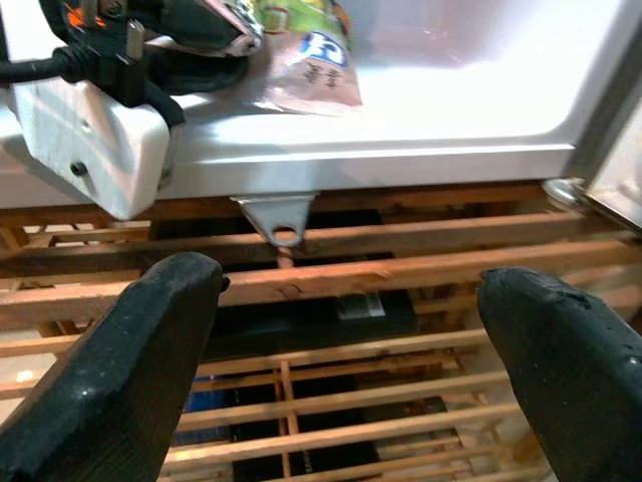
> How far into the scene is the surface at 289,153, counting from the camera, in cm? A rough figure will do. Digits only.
21
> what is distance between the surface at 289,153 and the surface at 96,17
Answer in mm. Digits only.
99
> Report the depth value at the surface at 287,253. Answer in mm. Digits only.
208
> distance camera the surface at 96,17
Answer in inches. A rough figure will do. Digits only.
6
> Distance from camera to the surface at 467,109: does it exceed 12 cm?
yes
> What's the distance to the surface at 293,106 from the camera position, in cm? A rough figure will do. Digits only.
23
